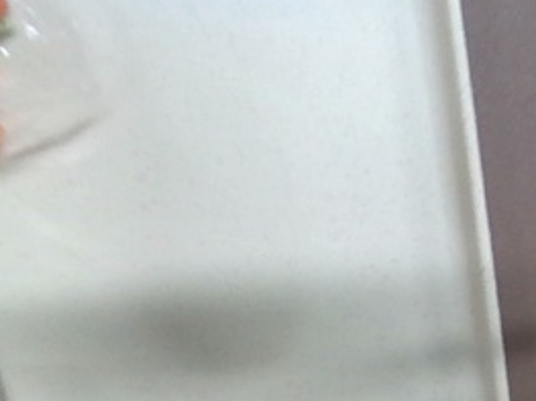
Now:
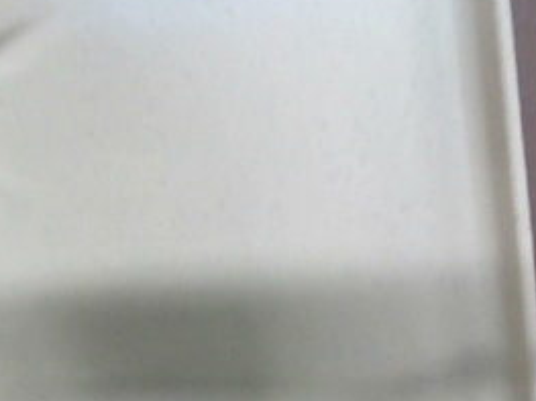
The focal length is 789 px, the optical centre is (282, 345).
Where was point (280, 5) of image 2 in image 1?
[291, 103]
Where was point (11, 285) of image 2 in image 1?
[79, 327]
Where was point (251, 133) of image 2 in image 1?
[270, 203]
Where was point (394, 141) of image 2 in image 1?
[384, 207]
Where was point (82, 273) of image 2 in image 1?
[136, 316]
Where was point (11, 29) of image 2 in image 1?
[78, 125]
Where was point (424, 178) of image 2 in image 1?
[409, 235]
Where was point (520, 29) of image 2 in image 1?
[482, 117]
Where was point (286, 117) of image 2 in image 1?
[298, 190]
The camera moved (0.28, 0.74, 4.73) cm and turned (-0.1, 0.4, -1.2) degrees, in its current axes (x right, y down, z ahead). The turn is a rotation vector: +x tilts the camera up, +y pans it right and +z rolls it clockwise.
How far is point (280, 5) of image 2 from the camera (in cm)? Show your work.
Match in image 1: (291, 103)
Lens distortion: small
With the camera's turn undone = (291, 103) rotated by (0.1, -0.4, 1.2) degrees = (291, 102)
Parallax in y = 102 - 5 = 97 px
Pixels from centre = 102 - 345 = -243 px
Depth = (focal length * move down - pixels from centre * move ahead) / parallax = (789 * 0.74 - (-243) * 4.73) / 97 = (583.86 - (-1149.39)) / 97 = 1733.25 / 97 = 17.9 cm
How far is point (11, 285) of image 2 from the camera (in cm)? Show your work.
Match in image 1: (79, 327)
Lens distortion: small
With the camera's turn undone = (79, 327) rotated by (0.1, -0.4, 1.2) degrees = (74, 321)
Parallax in x = 74 - 11 = 63 px
Pixels from centre = 74 - 282 = -208 px
Depth = (focal length * move right - pixels from centre * move ahead) / parallax = (789 * 0.28 - (-208) * 4.73) / 63 = (220.92 - (-983.84)) / 63 = 1204.76 / 63 = 19.1 cm
